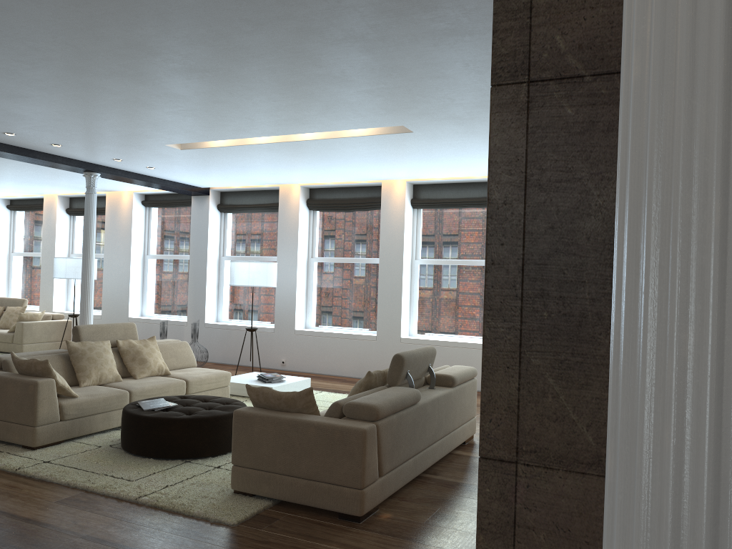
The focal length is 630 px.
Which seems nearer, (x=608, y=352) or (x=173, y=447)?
(x=608, y=352)

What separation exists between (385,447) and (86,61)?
3.43 meters

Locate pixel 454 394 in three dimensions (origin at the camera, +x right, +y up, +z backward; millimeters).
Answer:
(764, -1043, -5487)

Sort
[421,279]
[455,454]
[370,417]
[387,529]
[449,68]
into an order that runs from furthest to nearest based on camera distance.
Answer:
[421,279] > [455,454] > [449,68] > [370,417] > [387,529]

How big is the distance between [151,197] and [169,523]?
9160mm

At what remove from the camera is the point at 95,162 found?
8724 mm

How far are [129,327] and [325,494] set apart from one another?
389 cm

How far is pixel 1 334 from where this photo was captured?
36.3 ft

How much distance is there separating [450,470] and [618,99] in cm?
402

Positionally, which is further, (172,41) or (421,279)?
(421,279)

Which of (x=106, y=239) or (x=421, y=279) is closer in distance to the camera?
(x=421, y=279)

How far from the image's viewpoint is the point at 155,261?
39.3ft

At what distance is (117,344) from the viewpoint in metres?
6.69

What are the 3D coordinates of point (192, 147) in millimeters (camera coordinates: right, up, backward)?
(-2067, 1513, -7558)

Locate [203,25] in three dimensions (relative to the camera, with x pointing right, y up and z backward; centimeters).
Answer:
(-98, 150, -382)

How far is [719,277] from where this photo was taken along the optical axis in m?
0.38

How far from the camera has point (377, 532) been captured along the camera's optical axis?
12.3ft

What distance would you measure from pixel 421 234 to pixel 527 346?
26.6ft

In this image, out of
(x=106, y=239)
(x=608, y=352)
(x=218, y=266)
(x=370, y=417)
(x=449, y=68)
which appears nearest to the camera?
(x=608, y=352)

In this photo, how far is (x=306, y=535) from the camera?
3.68 m

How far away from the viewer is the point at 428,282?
9601mm

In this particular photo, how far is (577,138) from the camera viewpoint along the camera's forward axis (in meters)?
1.62

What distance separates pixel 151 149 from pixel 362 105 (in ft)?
11.2
